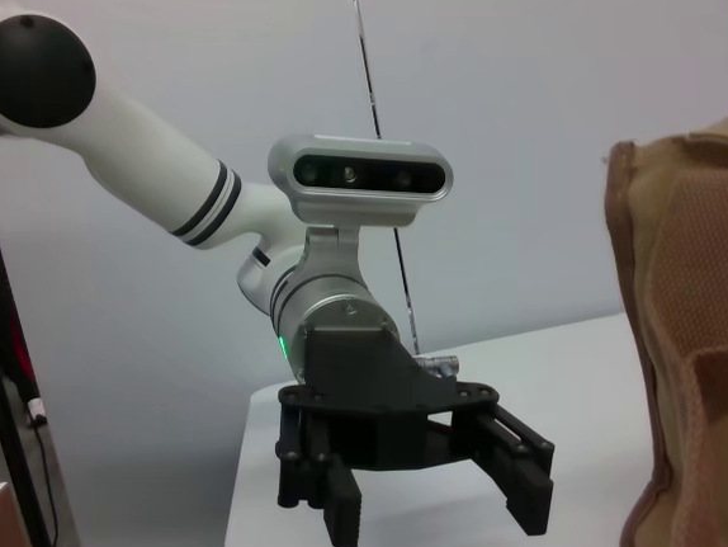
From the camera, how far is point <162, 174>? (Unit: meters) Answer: Estimated at 0.520 meters.
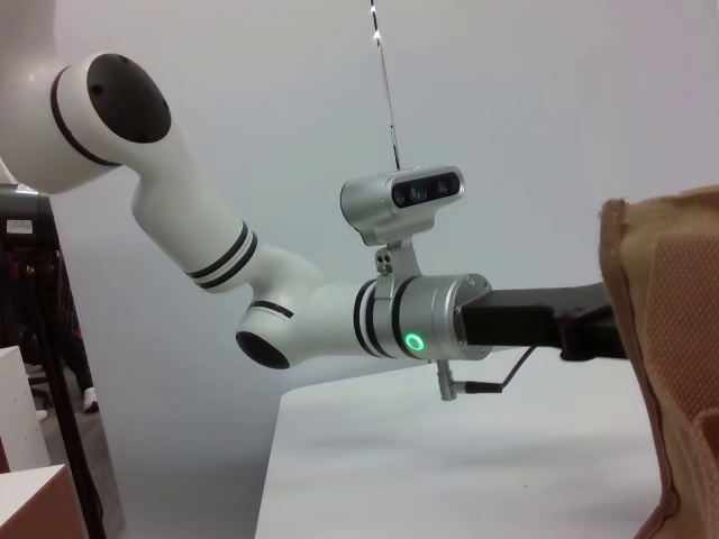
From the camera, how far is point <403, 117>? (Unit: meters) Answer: Estimated at 0.814 meters.
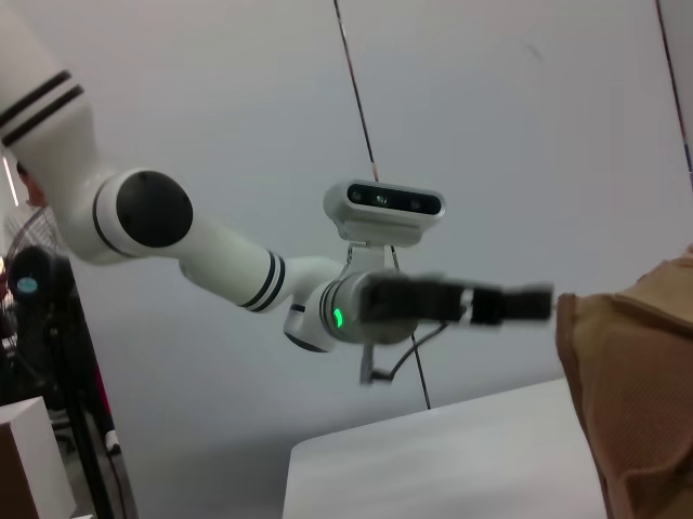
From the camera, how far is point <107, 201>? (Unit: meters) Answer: Estimated at 0.490 meters.
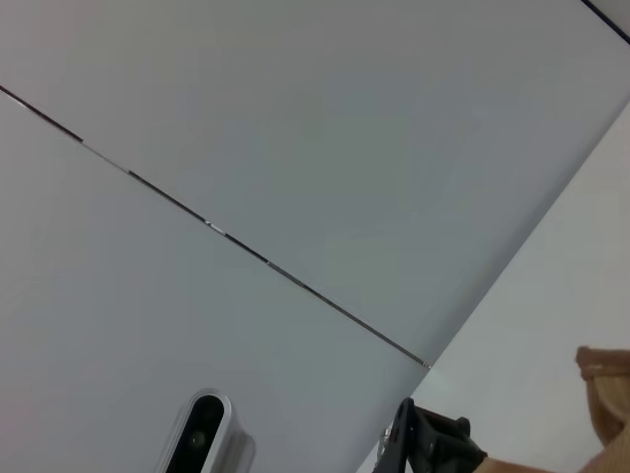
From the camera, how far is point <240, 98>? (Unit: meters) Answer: Estimated at 0.686 meters.
